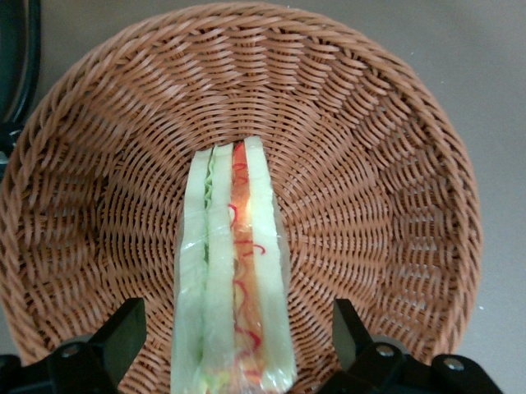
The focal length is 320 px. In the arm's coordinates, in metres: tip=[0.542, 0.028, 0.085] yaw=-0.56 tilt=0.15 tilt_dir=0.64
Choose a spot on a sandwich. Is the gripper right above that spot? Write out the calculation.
Sandwich: pixel (234, 271)
Going straight down, the gripper lands at: (241, 303)
Gap right in the picture ≈ -0.002 m
Gap up in the picture ≈ 0.021 m
Picture right, in the arm's axes = (cos(yaw), sin(yaw)) = (cos(-0.56), sin(-0.56)) = (0.847, -0.531)
Picture up, in the arm's axes = (-sin(yaw), cos(yaw)) = (0.531, 0.847)
Move = gap right * picture right + gap up * picture up = -0.002 * (0.847, -0.531) + 0.021 * (0.531, 0.847) = (0.009, 0.019) m
Goal = tip + move = (0.542, 0.028) + (0.009, 0.019) = (0.551, 0.047) m
Length of the move = sqrt(0.009^2 + 0.019^2) = 0.021 m
Lined up (within 0.02 m)? 0.021 >= 0.02, so no
